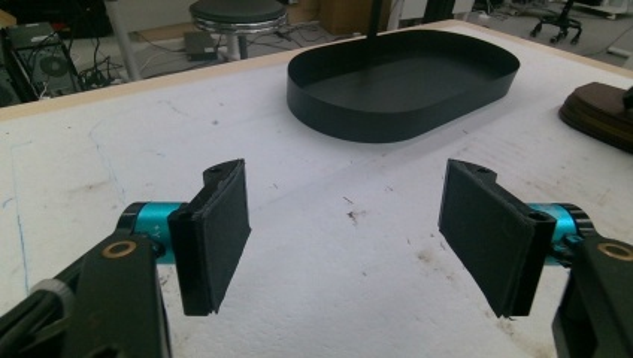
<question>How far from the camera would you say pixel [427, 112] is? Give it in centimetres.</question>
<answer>28.5</answer>
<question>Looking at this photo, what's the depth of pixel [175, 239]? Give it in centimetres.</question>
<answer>7.4</answer>
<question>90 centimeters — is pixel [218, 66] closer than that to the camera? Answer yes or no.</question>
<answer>yes</answer>
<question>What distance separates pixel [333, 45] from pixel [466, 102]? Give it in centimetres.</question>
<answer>15.9</answer>
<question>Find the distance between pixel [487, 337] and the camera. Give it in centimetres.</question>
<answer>15.8</answer>
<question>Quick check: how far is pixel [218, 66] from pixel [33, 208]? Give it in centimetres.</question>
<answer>25.1</answer>
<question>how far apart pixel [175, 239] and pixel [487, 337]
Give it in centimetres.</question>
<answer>15.7</answer>
